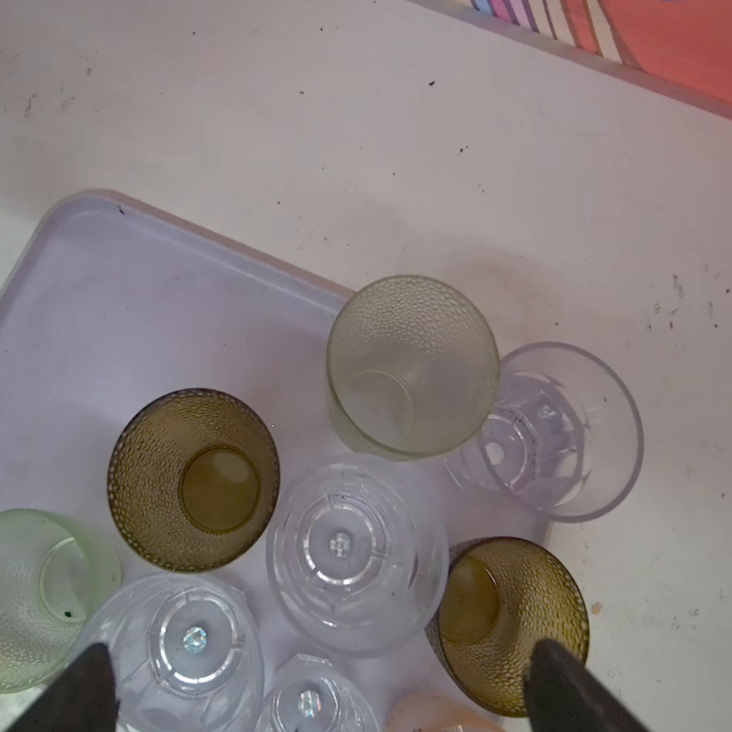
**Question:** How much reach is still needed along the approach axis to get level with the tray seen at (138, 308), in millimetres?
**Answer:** 268

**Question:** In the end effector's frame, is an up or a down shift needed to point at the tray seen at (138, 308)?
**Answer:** down

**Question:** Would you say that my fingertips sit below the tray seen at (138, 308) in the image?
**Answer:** yes

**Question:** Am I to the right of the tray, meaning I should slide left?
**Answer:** yes

